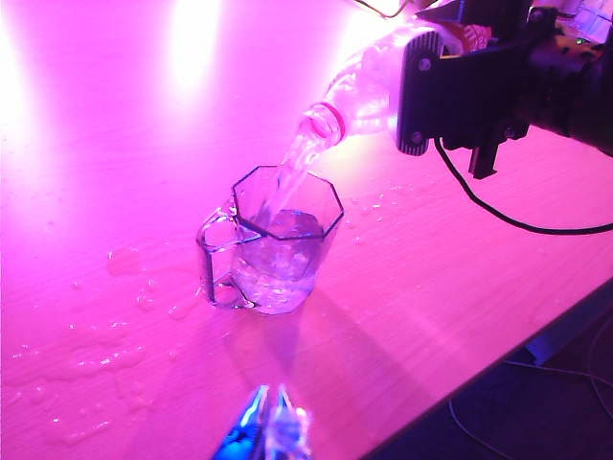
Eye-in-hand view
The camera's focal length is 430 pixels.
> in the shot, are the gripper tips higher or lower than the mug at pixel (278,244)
lower
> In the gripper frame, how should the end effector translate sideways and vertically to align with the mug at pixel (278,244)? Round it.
2 centimetres left and 7 centimetres down
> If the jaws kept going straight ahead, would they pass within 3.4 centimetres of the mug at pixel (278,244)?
no
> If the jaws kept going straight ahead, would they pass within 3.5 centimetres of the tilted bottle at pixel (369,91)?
no
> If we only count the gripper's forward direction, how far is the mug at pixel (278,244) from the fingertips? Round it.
about 19 centimetres
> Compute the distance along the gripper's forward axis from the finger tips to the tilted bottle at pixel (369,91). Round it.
about 24 centimetres
